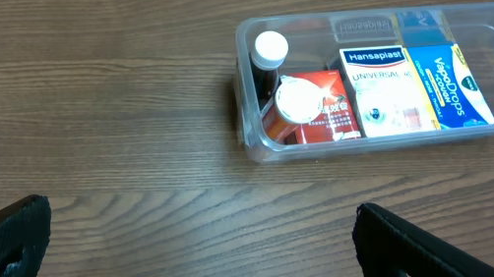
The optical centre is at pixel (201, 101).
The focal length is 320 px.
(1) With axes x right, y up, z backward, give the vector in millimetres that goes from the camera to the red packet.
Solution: (137, -29, -334)
